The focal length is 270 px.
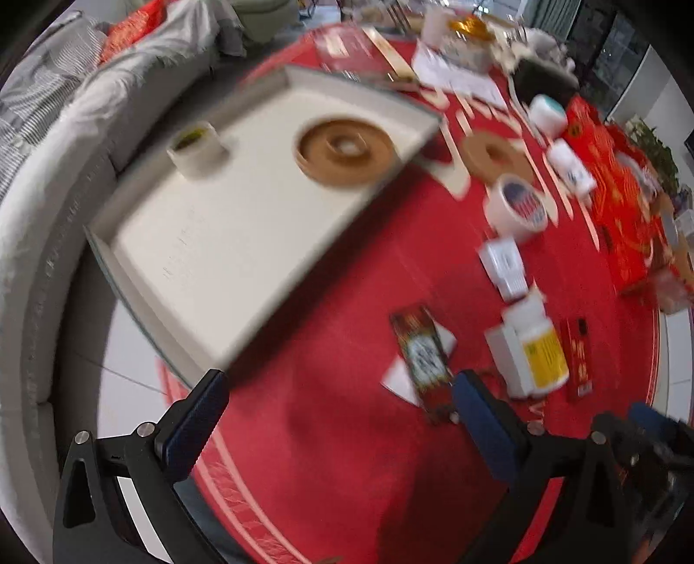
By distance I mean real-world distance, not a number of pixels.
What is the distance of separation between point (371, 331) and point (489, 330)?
8.5 centimetres

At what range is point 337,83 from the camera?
22.1 centimetres

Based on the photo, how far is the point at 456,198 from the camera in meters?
0.20

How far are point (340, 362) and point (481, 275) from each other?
4.72 inches

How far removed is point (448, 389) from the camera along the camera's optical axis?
0.443ft

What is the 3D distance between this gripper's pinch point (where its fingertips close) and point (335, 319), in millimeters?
42

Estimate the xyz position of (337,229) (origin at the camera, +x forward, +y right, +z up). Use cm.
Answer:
(14.8, -0.2, 3.8)

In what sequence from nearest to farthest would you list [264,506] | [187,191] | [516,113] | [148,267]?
[264,506] < [148,267] < [187,191] < [516,113]

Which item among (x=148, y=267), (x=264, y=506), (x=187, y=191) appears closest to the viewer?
(x=264, y=506)

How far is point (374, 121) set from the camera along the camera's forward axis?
0.750ft

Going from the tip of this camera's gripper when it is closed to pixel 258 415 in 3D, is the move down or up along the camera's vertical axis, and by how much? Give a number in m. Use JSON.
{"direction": "down", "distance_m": 0.039}

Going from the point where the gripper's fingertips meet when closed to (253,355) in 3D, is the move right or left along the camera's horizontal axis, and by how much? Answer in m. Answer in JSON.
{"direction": "left", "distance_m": 0.054}

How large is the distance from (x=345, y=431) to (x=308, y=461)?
3.0 centimetres

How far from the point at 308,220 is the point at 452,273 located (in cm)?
11.0

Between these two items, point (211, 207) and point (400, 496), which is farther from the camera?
point (211, 207)

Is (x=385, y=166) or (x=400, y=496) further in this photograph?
(x=385, y=166)

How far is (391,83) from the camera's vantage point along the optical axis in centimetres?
24.2

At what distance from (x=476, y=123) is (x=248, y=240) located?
0.29 metres

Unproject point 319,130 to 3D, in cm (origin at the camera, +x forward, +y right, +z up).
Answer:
(20.7, -1.9, 15.0)

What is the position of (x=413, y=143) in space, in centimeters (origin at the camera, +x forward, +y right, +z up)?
(21.8, 7.0, 14.6)

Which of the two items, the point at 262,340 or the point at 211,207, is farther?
the point at 211,207

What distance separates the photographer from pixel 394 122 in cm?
22.7

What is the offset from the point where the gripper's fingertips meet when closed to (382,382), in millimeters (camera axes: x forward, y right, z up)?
(25, 26, -17)

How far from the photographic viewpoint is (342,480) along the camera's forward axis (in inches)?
5.38

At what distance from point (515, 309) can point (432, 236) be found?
0.08 m

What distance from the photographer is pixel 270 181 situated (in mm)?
198

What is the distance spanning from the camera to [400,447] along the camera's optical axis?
14.3cm
